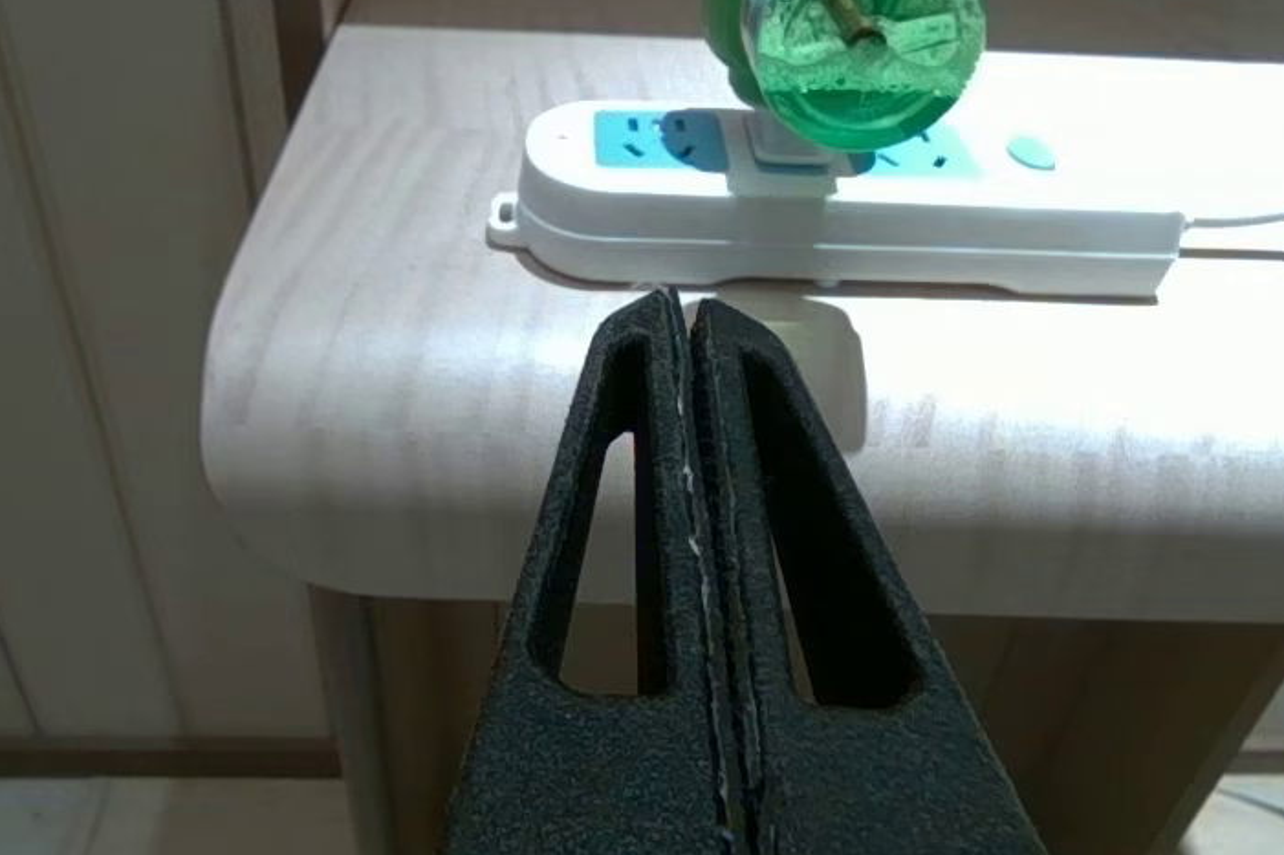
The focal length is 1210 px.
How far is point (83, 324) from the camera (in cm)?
71.7
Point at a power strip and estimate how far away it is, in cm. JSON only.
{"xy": [854, 220], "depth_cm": 29.2}
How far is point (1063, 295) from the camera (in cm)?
30.8
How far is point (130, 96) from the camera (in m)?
0.628
